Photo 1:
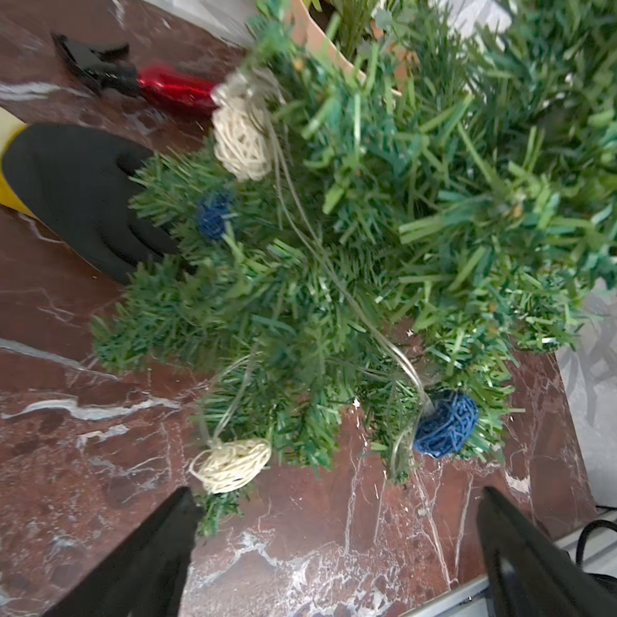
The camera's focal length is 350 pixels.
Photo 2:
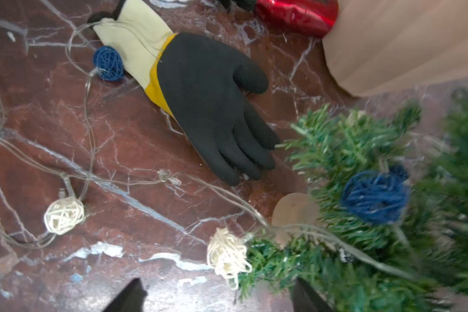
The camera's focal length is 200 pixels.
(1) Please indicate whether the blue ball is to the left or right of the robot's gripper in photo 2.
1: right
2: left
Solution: 2
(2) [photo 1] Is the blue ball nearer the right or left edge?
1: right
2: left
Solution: 1
